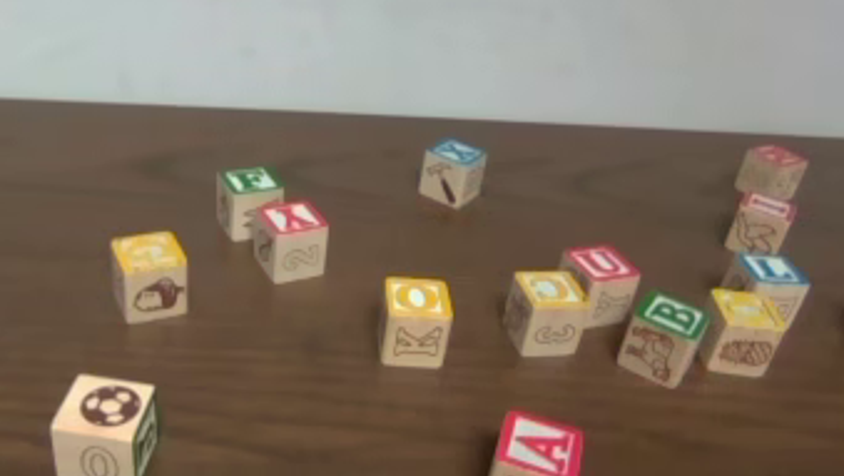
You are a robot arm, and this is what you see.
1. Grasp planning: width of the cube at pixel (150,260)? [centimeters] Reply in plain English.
3.2 cm wide.
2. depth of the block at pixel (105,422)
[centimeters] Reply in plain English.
Roughly 28.8 cm.
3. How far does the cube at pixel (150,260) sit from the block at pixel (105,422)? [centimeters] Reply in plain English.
Close to 10.5 cm.
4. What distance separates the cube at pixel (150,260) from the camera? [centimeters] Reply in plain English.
Maybe 37.4 cm.
